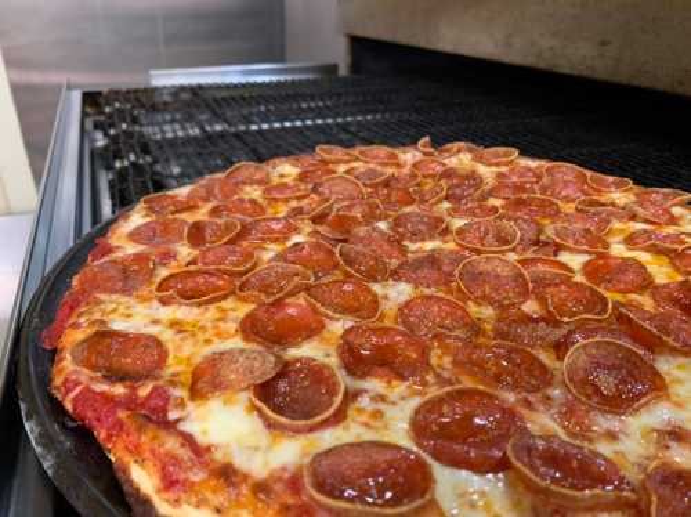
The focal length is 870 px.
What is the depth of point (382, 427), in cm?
24.5
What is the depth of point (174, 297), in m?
0.30
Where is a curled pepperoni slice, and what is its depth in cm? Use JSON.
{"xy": [570, 473], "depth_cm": 22.4}
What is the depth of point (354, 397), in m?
0.26
